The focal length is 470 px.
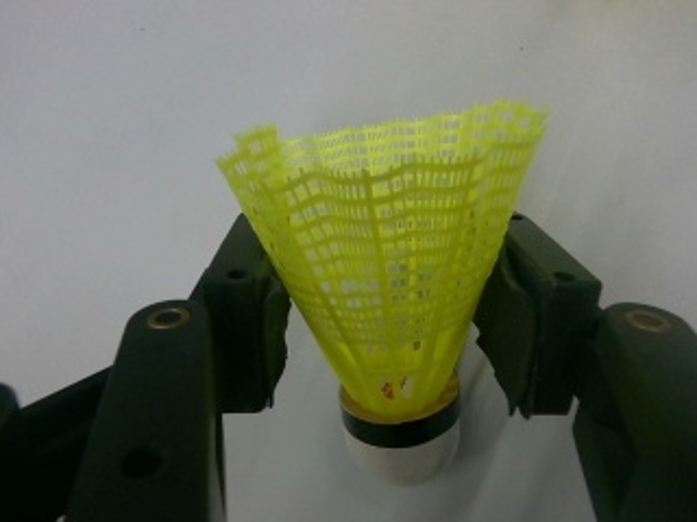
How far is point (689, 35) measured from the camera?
0.396ft

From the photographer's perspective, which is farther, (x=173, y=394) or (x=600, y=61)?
(x=600, y=61)

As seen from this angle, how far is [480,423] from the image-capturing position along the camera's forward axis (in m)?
0.116

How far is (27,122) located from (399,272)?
0.204m

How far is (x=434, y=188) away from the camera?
0.239ft

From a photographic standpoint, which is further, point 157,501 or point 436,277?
point 436,277

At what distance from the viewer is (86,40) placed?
0.665 feet

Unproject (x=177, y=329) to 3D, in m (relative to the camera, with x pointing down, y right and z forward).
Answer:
(0.011, -0.027, 0.073)

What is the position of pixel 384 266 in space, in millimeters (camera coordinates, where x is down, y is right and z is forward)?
(1, 6, 78)

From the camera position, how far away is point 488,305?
3.70 inches

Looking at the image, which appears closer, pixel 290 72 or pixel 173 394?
pixel 173 394

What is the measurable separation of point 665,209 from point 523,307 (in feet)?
0.197

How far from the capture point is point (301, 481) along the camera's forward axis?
12.7 centimetres

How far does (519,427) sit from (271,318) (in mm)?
68

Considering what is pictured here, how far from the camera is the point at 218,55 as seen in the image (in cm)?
17.4

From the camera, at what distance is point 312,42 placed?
160mm

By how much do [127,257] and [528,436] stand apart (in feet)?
0.457
